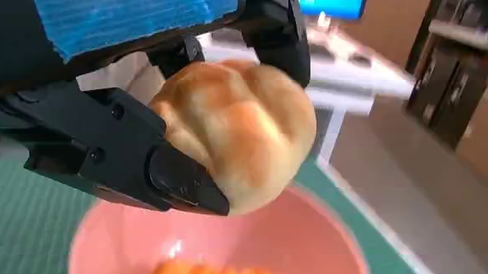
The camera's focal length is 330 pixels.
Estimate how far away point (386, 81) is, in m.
0.99
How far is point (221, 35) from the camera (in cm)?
103.1
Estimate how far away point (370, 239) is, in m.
0.38
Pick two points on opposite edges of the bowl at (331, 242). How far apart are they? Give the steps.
Real size: about 18.3 cm
Edge pixels: (71, 247), (358, 247)
Size in the image = 358 - 71 = 287 px
